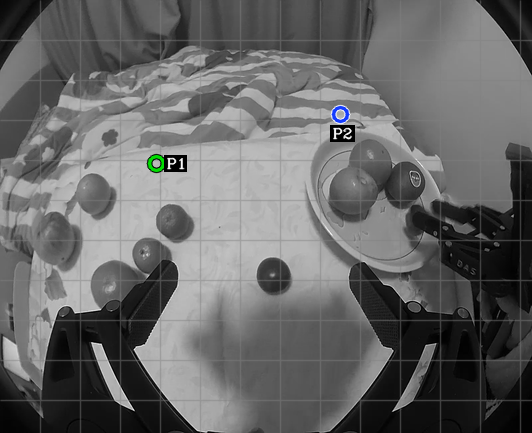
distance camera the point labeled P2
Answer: Close to 61.5 cm.
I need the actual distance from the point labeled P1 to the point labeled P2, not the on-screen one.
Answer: Around 59.5 cm, point to point.
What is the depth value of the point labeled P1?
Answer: Maybe 26.1 cm.
